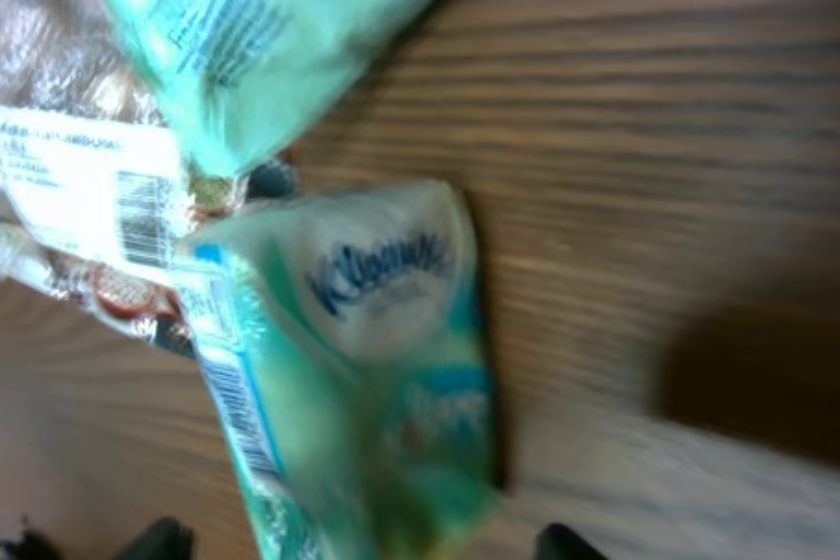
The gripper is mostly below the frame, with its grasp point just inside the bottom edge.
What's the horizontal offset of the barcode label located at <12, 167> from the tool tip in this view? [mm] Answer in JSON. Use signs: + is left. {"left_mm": 90}
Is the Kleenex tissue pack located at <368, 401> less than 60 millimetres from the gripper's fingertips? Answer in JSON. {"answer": true}
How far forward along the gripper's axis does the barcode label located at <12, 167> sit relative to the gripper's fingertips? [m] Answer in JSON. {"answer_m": 0.08}
